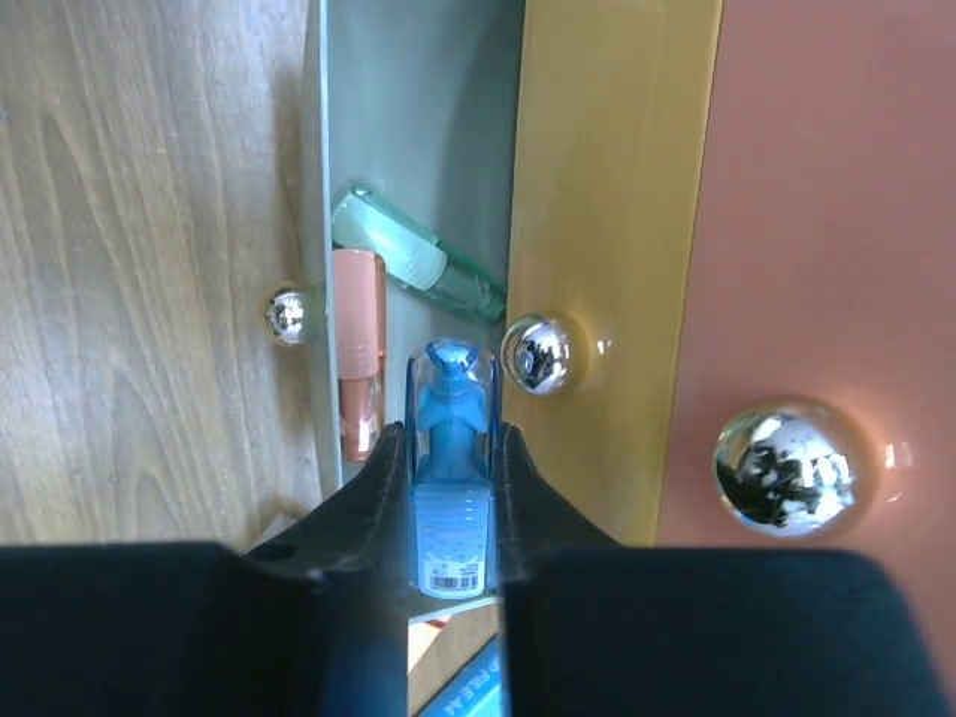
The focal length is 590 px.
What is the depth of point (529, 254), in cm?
17.2
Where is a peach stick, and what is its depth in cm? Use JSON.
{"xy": [359, 350], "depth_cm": 22.7}
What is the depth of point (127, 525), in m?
0.25
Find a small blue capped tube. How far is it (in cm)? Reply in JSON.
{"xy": [450, 507], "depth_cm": 13.3}
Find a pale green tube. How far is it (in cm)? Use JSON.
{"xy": [407, 253], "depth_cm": 23.2}
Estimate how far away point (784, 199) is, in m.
0.10
